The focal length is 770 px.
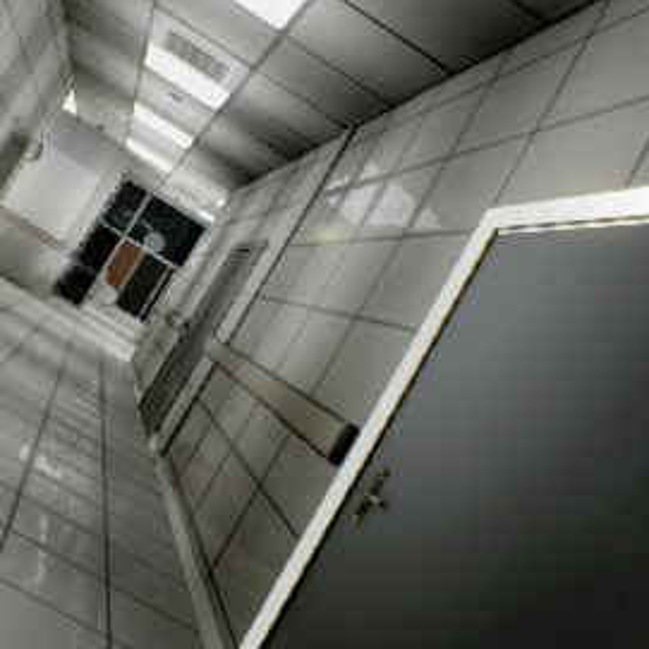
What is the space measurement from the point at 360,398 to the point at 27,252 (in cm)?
1209

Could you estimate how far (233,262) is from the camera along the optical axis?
836cm

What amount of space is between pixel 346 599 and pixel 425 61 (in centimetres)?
336

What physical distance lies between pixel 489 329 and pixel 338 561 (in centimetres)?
96

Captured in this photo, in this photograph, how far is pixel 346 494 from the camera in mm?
3028

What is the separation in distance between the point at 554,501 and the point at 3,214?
1361 cm

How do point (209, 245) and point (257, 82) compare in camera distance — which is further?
point (209, 245)

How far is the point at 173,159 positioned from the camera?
12.3m

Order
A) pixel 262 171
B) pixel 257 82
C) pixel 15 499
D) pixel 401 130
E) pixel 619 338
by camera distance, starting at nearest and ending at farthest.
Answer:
pixel 619 338
pixel 15 499
pixel 401 130
pixel 257 82
pixel 262 171

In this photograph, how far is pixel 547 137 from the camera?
321 centimetres

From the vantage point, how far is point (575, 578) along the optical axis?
6.11 ft

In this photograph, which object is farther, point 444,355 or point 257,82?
point 257,82

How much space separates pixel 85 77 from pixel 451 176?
7.79m

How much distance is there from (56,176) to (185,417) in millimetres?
9352

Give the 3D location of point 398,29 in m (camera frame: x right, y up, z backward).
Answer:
(0.42, 1.78, -4.55)

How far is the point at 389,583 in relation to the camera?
8.13 feet

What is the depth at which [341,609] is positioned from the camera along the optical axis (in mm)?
2637

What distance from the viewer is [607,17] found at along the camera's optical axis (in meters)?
3.32

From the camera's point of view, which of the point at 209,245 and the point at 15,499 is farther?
the point at 209,245

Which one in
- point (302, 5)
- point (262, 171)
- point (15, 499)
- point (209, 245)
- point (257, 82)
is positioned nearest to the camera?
point (15, 499)

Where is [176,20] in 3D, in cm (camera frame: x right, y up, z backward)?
(-127, 258, -614)

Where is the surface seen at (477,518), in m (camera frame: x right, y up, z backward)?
(0.40, -0.52, -2.27)

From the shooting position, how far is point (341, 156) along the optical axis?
6.47 metres
